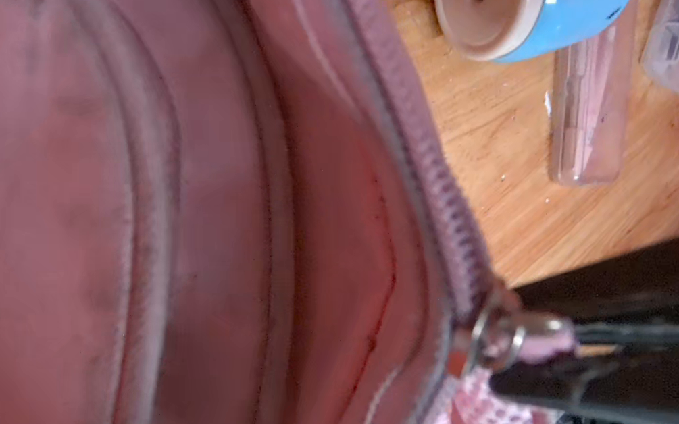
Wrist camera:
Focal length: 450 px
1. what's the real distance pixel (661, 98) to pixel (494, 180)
6.3 in
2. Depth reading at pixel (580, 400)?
2.3 in
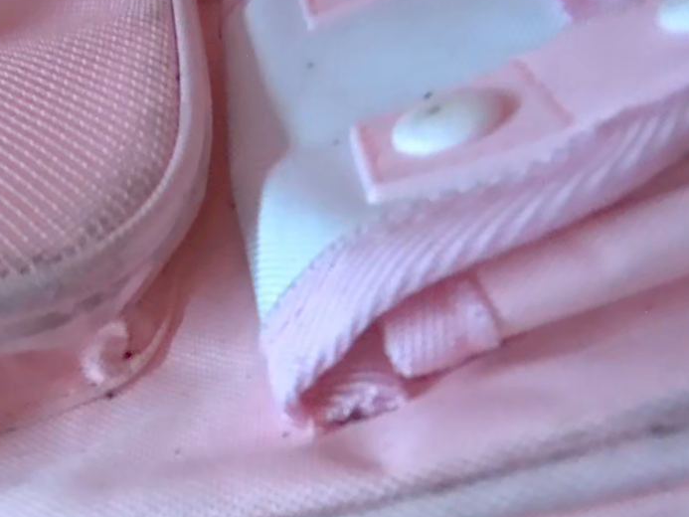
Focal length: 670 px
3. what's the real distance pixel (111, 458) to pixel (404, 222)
2.0 in
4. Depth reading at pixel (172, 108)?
4.8 in
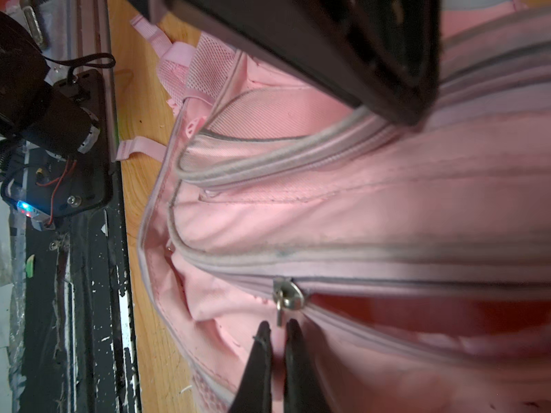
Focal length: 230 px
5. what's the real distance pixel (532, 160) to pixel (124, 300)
12.6 in
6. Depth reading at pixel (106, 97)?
12.9 in
